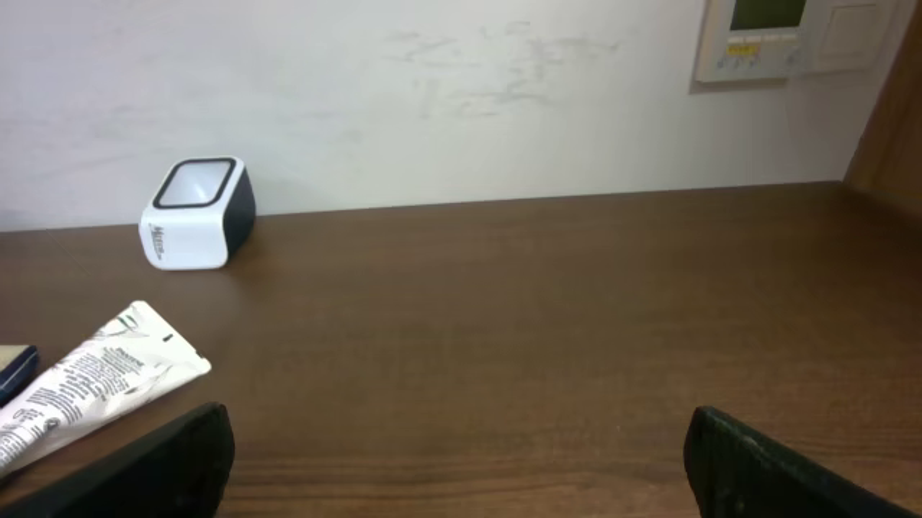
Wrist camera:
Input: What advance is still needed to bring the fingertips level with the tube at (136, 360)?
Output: 197 millimetres
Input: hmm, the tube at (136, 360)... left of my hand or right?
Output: left
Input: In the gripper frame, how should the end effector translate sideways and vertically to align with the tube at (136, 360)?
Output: left by 231 millimetres, down by 134 millimetres
